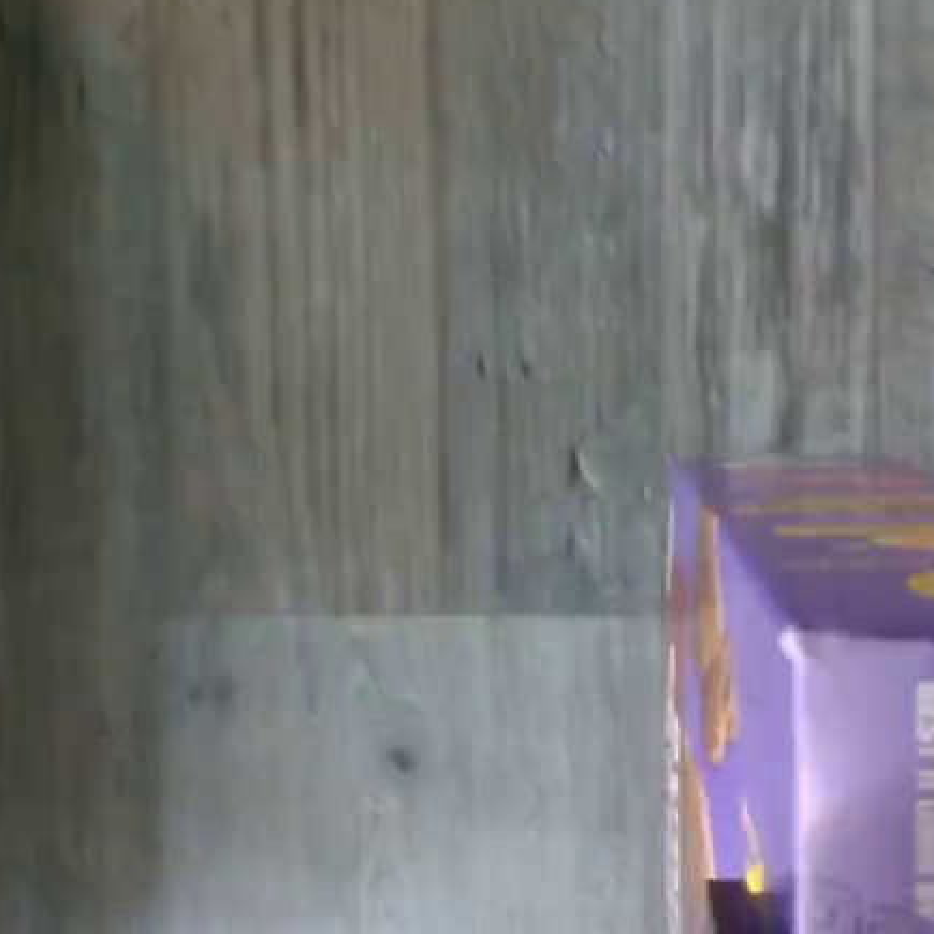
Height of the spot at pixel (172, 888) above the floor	0.0 in
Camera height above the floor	18.0 in
